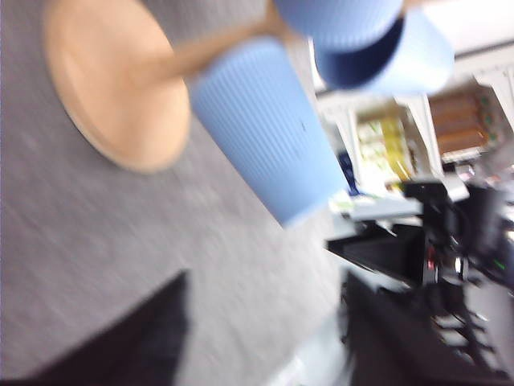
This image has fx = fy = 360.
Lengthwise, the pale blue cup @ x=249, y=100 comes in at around 115 millimeters.
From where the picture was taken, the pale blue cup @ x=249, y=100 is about 226 millimeters away.
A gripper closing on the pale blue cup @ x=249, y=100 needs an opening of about 67 millimeters.
